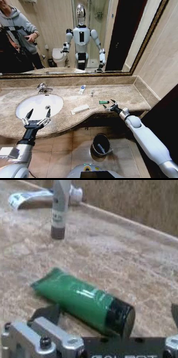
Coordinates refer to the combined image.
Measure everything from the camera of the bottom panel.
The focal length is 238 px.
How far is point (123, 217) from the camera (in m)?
0.502
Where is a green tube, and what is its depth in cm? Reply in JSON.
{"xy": [79, 301], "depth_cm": 20.8}
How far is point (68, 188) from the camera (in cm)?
34.1
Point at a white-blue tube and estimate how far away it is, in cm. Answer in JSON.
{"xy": [42, 197], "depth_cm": 46.2}
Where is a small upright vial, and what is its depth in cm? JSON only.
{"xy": [62, 181], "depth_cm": 33.6}
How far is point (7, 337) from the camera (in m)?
0.152
